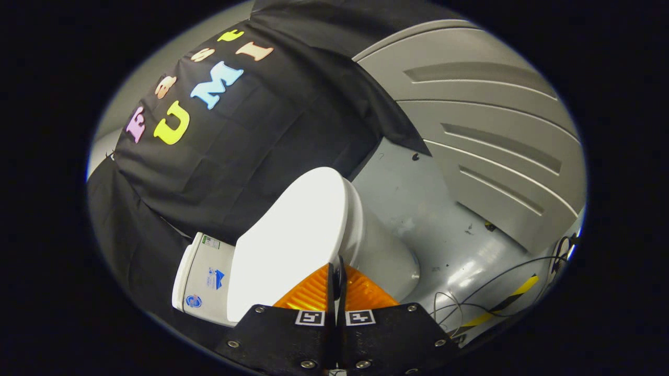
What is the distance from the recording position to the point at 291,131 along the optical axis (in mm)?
963

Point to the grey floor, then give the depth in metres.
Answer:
(428, 209), 0.587 metres

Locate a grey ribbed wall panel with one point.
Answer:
[486, 130]

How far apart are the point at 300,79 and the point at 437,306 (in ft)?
4.81

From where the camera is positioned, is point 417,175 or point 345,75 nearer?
point 417,175

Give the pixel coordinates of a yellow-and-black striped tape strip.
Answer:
(515, 295)

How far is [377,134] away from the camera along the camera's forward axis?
1.11 m

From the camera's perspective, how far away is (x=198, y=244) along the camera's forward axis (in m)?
0.38

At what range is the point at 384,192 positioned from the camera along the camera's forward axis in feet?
2.66

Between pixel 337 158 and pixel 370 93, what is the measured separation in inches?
20.89

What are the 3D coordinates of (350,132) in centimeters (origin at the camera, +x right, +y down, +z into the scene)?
(8.0, -47.6, 107.2)

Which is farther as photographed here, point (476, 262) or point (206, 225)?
point (206, 225)

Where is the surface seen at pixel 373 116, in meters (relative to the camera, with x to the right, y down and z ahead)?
(0.234, -0.602, 1.020)

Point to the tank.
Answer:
(204, 277)

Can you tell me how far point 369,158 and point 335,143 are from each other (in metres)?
0.25

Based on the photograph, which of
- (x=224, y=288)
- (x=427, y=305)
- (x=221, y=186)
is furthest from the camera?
(x=221, y=186)

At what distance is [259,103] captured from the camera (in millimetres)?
843

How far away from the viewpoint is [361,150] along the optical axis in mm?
1134

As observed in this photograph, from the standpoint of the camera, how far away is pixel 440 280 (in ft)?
1.33

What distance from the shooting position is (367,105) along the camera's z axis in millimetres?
972

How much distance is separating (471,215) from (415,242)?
230 millimetres
